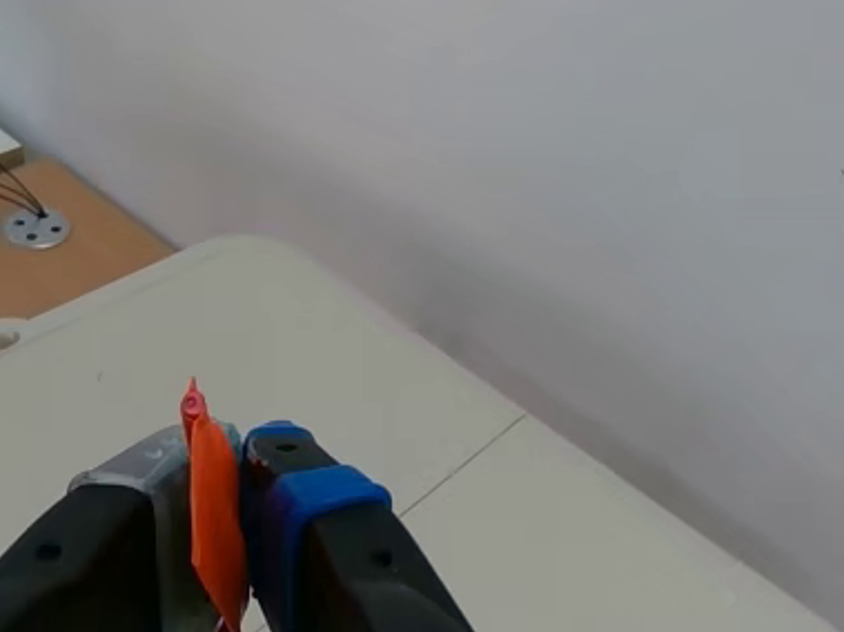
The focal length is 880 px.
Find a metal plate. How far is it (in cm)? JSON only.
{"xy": [32, 232], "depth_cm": 98.8}
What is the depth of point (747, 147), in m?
0.546
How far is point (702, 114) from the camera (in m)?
0.554
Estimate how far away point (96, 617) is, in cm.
9.0
